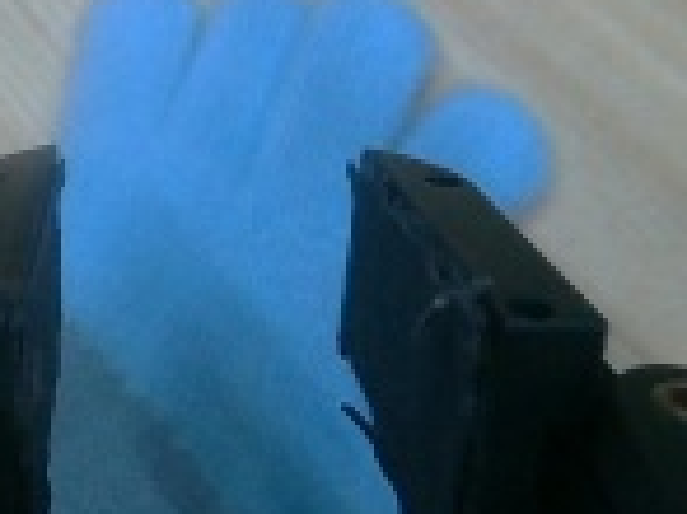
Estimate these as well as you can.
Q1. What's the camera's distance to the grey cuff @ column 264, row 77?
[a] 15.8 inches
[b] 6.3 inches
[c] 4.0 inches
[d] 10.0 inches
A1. b

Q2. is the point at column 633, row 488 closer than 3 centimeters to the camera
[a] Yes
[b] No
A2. b

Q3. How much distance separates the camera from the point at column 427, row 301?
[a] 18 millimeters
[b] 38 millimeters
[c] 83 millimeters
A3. c

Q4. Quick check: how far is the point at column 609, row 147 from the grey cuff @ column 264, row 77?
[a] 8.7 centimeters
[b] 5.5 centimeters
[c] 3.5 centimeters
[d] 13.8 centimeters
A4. b

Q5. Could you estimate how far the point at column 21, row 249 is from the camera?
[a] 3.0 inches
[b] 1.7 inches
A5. a

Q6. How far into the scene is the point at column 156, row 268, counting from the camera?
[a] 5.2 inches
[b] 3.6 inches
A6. a

